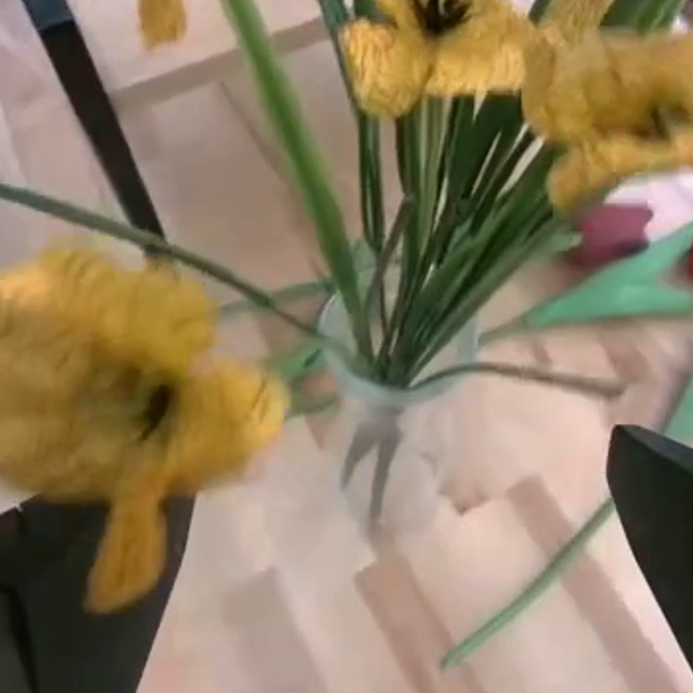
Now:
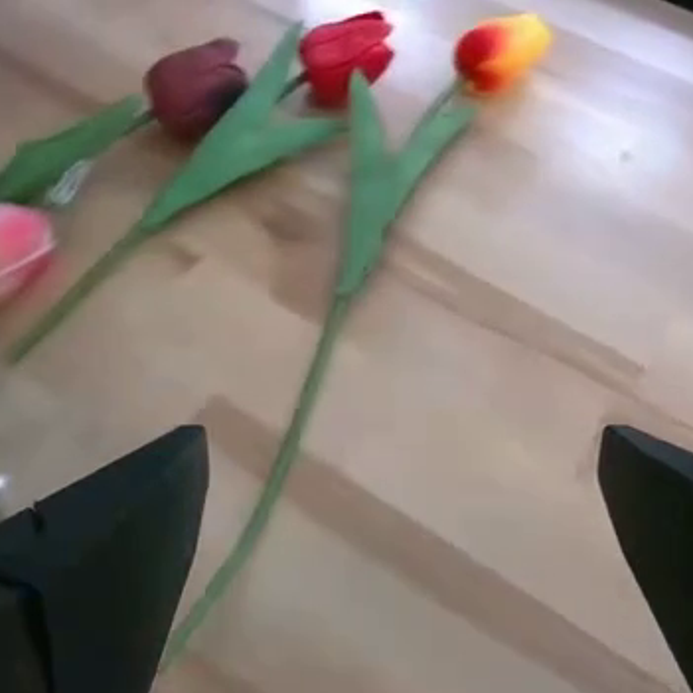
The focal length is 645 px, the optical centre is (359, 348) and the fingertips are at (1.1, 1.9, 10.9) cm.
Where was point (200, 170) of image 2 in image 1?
[584, 297]
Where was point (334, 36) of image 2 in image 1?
out of view
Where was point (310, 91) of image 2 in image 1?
out of view
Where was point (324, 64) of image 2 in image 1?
out of view
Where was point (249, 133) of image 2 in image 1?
[634, 284]
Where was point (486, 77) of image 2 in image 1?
out of view
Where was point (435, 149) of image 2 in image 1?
out of view
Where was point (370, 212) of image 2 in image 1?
out of view
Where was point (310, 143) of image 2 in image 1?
[677, 310]
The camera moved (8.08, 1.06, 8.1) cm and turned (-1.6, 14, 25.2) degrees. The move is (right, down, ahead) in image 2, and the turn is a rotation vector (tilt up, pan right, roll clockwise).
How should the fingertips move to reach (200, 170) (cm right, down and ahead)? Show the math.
Match in image 1: (584, 297)
Lens distortion: small
With the camera's turn undone = (584, 297) rotated by (1.6, -14, -25.2) degrees = (379, 228)
Parallax in x = 379 - 200 = 179 px
Pixels from centre = 379 - 359 = 20 px
Depth = (focal length · move right - pixels from centre · move ahead) / parallax = (645 · 8.08 - 20 · 8.1) / 179 = (5211.6 - 162) / 179 = 5049.6 / 179 = 28.2 cm
Right of the camera = (x - centre x) · depth / focal length = (200 - 359) · 28.2 / 645 = -7.0 cm
Down from the camera = (y - centre y) · depth / focal length = (170 - 348) · 28.2 / 645 = -7.8 cm
Offset = (right, down, depth) - fingertips = (-7.0, -7.8, 28.2) - (1.1, 1.9, 10.9) = (-8.1, -9.7, 17.3) cm
Between the fingers? no
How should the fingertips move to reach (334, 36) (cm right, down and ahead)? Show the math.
Match in image 1: out of view, so can't triangulate
Estimated depth ≈ 29.1 cm
Right of the camera = (x - centre x) · depth / focal length = (334 - 359) · 29.1 / 645 = -1.1 cm
Down from the camera = (y - centre y) · depth / focal length = (36 - 348) · 29.1 / 645 = -14.1 cm
Offset = (right, down, depth) - fingertips = (-1.1, -14.1, 29.1) - (1.1, 1.9, 10.9) = (-2.2, -16.0, 18.2) cm
Between the fingers? no
